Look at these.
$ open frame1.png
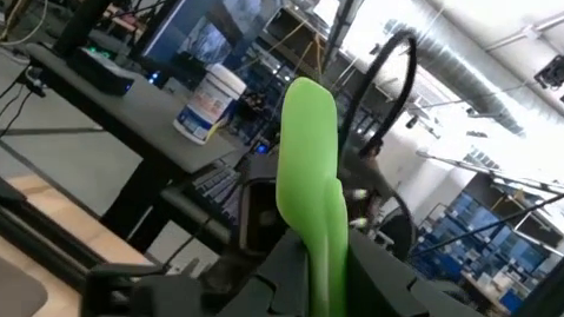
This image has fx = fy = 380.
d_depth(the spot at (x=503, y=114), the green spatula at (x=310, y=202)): 3.94 metres
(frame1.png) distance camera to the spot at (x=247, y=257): 0.20 metres
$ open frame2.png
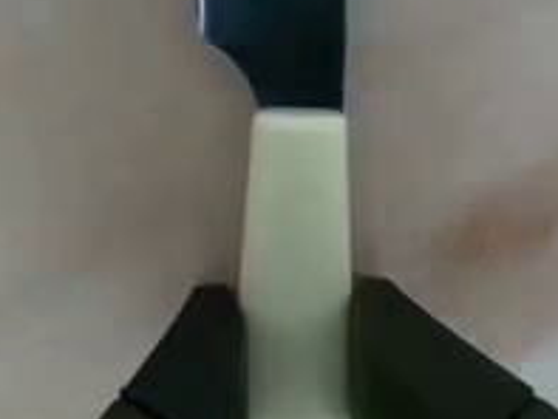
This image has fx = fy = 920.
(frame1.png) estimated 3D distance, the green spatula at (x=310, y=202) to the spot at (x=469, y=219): 5.27 metres
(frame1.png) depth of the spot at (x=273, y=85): 5.04 metres
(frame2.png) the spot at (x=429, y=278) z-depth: 0.12 metres
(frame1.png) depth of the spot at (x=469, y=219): 4.74 metres
